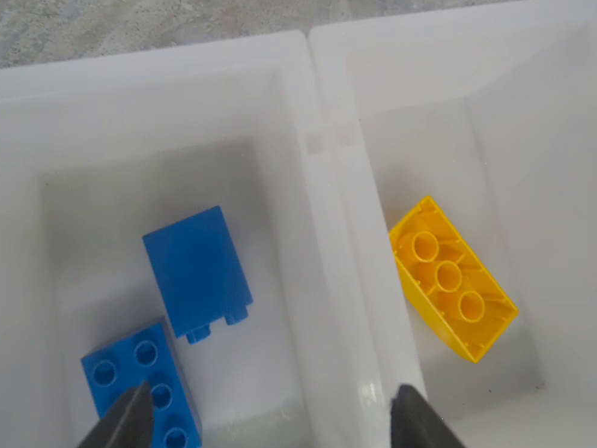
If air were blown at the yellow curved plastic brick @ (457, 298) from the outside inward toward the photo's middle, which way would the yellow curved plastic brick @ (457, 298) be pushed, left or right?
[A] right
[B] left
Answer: B
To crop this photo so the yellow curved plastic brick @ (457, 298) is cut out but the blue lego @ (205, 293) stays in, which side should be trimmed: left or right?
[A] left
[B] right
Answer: B
